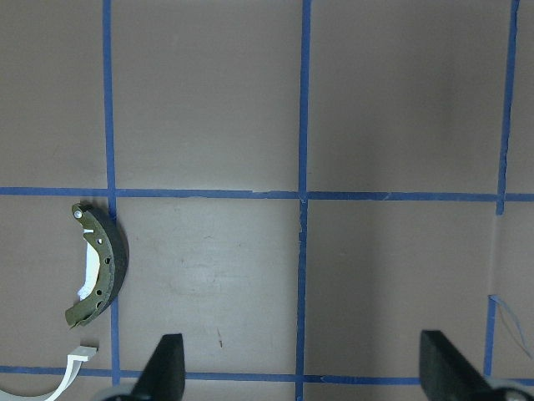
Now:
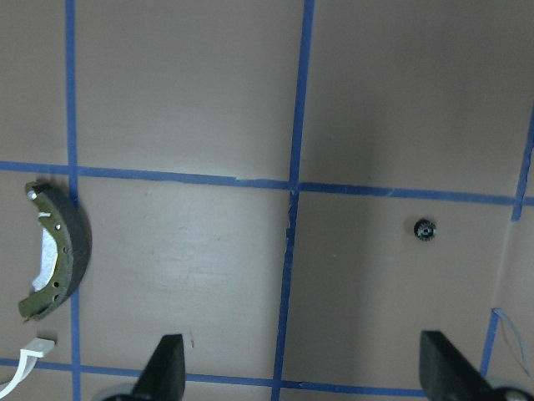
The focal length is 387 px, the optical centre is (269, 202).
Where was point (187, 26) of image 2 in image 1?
[206, 66]
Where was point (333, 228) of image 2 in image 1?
[340, 230]
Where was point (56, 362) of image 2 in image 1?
[97, 368]
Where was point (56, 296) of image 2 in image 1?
[99, 303]
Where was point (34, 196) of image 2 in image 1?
[80, 215]
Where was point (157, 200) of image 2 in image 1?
[185, 214]
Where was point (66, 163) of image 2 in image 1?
[106, 186]
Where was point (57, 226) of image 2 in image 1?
[100, 240]
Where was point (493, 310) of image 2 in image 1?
[490, 296]
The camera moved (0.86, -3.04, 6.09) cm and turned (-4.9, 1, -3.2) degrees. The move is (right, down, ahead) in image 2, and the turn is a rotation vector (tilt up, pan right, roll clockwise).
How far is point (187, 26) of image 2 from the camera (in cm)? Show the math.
Same point in image 1: (206, 66)
Lens distortion: small
Without the rotation = (206, 66) rotated by (4.9, -1, 3.2) degrees = (206, 23)
Parallax in x = 206 - 187 = 19 px
Pixels from centre = 206 - 269 = -63 px
Depth = (focal length × move right - pixels from centre × move ahead) / parallax = (387 × 0.86 - (-63) × 6.09) / 19 = (332.82 - (-383.67)) / 19 = 716.49 / 19 = 37.7 cm
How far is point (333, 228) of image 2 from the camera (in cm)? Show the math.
Same point in image 1: (340, 230)
Lens distortion: small
Without the rotation = (340, 230) rotated by (4.9, -1, 3.2) degrees = (332, 201)
Parallax in y = 201 - 228 = -27 px
Pixels from centre = 201 - 202 = -1 px
Depth = (focal length × move down - pixels from centre × move ahead) / parallax = (387 × (-3.04) - (-1) × 6.09) / (-27) = (-1176.48 - (-6.09)) / (-27) = -1170.39 / (-27) = 43.3 cm
